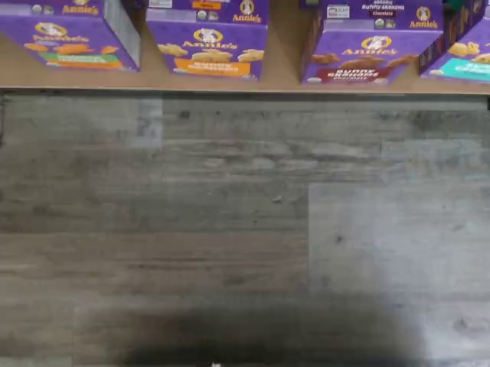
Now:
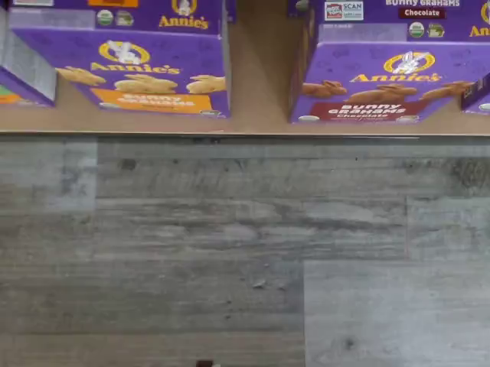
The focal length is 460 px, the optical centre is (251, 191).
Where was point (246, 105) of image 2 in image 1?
[271, 72]
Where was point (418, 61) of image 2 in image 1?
[381, 41]
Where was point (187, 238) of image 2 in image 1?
[227, 167]
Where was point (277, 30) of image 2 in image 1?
[292, 19]
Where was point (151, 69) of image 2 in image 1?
[220, 45]
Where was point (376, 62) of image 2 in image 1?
[356, 42]
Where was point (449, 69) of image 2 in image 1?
[400, 47]
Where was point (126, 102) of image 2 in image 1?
[193, 68]
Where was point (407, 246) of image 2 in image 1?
[381, 173]
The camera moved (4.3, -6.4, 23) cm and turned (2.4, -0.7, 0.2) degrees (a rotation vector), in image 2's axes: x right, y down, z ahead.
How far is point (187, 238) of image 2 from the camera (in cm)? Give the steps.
In image 1: (227, 167)
Lens distortion: small
Corrected for the turn = (227, 167) rotated by (-2.4, 0.7, -0.2) degrees = (233, 186)
Parallax in y = 186 - 238 = -52 px
Pixels from centre = 186 - 191 = -5 px
Depth = (focal length * move down - pixels from centre * move ahead) / parallax = (460 * (-6.4) - (-5) * 23) / (-52) = (-2944 - (-115)) / (-52) = -2829 / (-52) = 54.4 cm
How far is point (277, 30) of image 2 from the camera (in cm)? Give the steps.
In image 1: (292, 19)
Lens distortion: small
Corrected for the turn = (292, 19) rotated by (-2.4, 0.7, -0.2) degrees = (296, 40)
Parallax in x = 296 - 277 = 19 px
Pixels from centre = 296 - 251 = 45 px
Depth = (focal length * move right - pixels from centre * move ahead) / parallax = (460 * 4.3 - 45 * 23) / 19 = (1978 - 1035) / 19 = 943 / 19 = 49.6 cm
